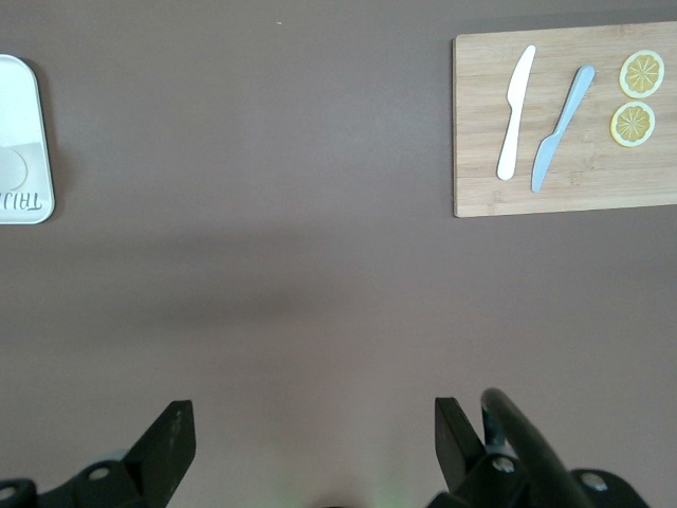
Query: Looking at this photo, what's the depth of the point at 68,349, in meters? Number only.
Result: 0.618
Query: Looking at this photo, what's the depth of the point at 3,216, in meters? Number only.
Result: 0.574
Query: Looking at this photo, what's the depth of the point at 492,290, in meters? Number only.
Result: 0.610
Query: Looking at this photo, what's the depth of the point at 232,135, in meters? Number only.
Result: 0.561
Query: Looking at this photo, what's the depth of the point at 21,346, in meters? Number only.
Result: 0.616
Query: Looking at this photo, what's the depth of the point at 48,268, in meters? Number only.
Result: 0.593
